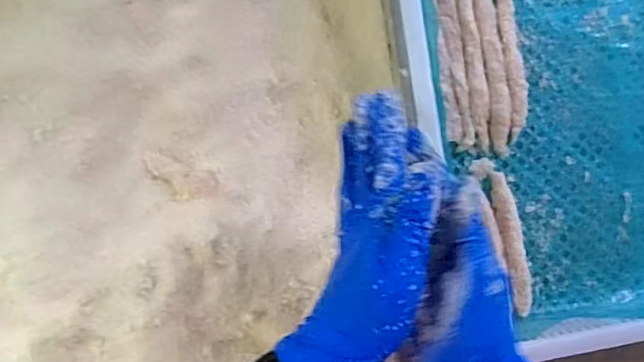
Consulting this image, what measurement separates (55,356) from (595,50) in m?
0.526

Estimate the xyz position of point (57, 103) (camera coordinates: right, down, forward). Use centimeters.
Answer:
(-21.2, -6.3, 50.5)

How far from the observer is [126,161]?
0.517 meters

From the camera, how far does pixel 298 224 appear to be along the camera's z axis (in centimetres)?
49.4

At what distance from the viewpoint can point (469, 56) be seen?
1.510ft

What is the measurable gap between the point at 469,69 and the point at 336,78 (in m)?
0.130

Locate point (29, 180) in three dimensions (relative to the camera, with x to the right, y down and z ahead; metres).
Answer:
(-0.232, 0.000, 0.501)

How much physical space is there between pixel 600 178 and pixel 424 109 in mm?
182

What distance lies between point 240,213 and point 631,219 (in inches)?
13.91

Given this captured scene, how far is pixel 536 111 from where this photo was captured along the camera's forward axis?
464 millimetres

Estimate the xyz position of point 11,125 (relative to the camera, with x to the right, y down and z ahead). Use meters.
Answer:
(-0.244, -0.044, 0.500)

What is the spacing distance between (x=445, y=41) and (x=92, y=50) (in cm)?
29.6

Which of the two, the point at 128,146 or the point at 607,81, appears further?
the point at 128,146

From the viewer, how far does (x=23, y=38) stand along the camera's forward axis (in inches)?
19.80

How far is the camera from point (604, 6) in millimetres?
463

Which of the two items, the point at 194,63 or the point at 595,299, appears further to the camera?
the point at 194,63

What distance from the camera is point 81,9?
1.658 ft

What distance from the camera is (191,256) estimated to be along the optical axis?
0.492 m

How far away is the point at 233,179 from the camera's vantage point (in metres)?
0.504

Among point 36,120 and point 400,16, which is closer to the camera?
point 400,16

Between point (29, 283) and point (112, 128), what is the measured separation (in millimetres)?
141
